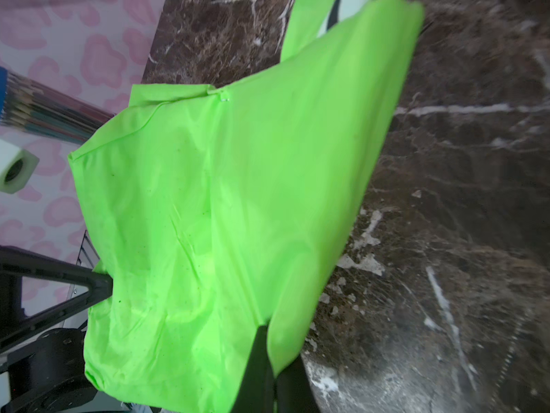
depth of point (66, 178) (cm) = 48.8
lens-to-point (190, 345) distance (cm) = 16.1
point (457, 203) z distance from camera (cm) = 19.1
